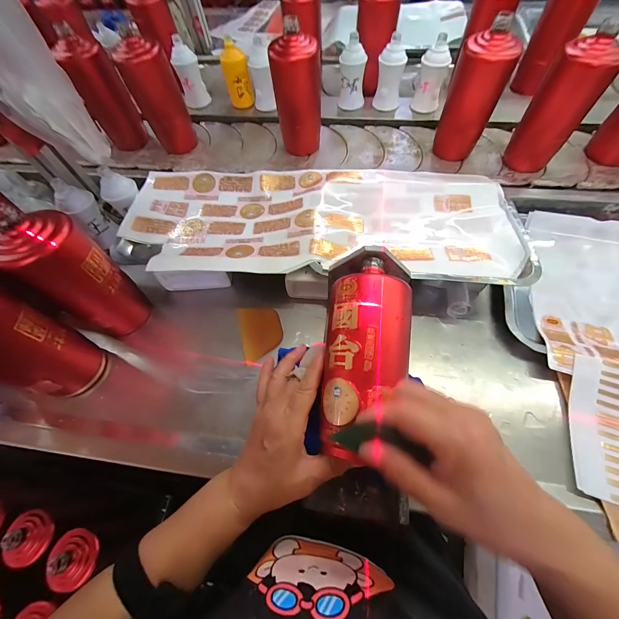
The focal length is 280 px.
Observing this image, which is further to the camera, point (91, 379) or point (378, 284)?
point (91, 379)

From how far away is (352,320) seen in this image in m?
0.256

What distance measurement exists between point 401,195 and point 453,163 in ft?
0.629

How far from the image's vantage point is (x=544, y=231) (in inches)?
17.87

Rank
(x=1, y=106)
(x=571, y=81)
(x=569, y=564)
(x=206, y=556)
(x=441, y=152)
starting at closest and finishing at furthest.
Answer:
1. (x=569, y=564)
2. (x=206, y=556)
3. (x=1, y=106)
4. (x=571, y=81)
5. (x=441, y=152)

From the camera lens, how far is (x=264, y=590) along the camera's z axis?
0.206 metres

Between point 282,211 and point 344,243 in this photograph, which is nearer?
point 344,243

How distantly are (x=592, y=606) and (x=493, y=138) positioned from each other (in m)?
0.693

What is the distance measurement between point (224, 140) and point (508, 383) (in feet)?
2.278

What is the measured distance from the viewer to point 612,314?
388mm

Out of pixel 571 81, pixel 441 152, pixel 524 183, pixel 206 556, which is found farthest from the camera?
pixel 441 152

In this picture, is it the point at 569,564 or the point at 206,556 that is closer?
the point at 569,564

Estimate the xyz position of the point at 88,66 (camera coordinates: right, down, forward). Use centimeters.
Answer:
(-38.8, -42.8, 48.9)

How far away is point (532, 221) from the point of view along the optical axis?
0.461 meters

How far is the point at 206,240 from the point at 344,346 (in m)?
0.300

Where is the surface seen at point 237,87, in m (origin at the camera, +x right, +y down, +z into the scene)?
(-0.155, -0.482, 0.598)

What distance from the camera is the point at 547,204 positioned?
477 mm

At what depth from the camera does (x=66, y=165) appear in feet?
1.427

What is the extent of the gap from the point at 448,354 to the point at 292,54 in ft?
1.710

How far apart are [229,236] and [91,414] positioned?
34.4cm

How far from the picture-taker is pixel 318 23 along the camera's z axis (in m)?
0.581

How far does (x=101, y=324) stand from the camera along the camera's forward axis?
38.2 centimetres

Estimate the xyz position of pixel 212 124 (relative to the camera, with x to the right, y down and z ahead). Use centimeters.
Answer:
(-21.7, -41.9, 62.2)
